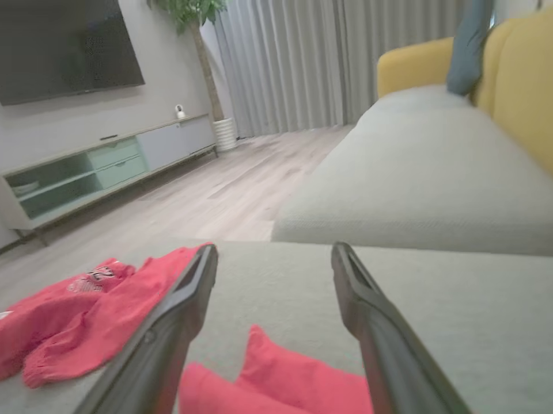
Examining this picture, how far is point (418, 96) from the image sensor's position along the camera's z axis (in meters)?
1.802

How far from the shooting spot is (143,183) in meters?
2.818

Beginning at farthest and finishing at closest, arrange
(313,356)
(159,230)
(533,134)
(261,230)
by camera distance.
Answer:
(159,230) > (261,230) > (533,134) > (313,356)

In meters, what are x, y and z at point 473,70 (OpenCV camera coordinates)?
(0.938, -0.653, 1.399)

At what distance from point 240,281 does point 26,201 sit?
6.818ft

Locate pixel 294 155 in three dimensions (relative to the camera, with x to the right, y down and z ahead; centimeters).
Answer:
(15.5, -46.2, 261.7)

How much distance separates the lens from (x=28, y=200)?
1.759 meters

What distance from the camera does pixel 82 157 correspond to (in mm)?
2013

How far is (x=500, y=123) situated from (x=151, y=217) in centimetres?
186.7

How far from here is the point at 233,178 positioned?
7.594ft

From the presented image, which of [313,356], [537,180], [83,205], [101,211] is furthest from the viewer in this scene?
[101,211]

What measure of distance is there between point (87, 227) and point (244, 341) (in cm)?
212.4

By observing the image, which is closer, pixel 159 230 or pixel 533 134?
pixel 533 134

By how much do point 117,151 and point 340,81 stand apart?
2563 mm

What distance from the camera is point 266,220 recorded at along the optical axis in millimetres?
1436

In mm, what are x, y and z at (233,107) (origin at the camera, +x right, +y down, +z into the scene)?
(-620, -1414, 4161)

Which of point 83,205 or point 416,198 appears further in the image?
point 83,205

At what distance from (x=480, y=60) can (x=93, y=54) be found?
2.663 m

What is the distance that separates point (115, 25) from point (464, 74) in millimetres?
2702

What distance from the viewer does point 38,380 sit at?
0.252 meters

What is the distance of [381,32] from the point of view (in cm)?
315.9

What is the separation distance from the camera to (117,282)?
37.6 cm

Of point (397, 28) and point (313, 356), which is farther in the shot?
point (397, 28)
